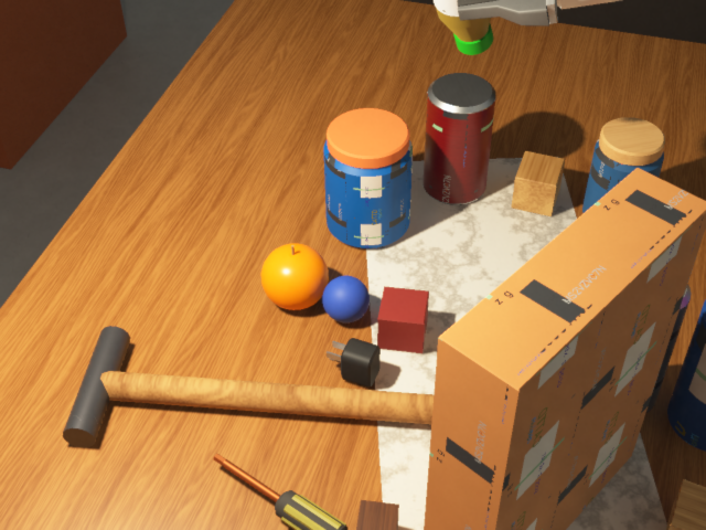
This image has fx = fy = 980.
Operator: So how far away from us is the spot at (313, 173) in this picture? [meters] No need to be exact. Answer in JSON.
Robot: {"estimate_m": 1.05}
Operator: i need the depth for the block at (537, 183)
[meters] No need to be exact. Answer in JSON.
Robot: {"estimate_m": 0.98}
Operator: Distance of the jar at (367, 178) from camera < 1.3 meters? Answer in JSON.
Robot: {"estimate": true}
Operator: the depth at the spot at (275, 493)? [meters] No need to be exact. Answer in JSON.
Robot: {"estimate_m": 0.75}
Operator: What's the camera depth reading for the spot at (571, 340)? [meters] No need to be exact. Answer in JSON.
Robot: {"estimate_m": 0.53}
